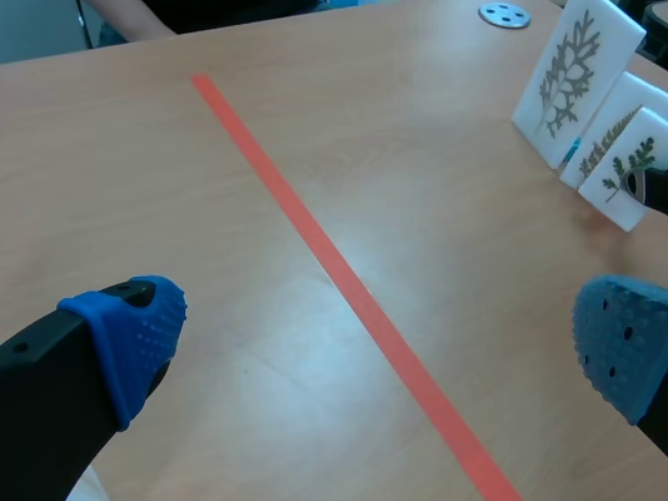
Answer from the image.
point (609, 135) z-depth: 42.8 centimetres
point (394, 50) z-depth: 60.1 centimetres
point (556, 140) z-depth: 48.4 centimetres
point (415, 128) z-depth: 50.8 centimetres
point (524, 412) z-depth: 32.3 centimetres
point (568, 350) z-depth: 35.6 centimetres
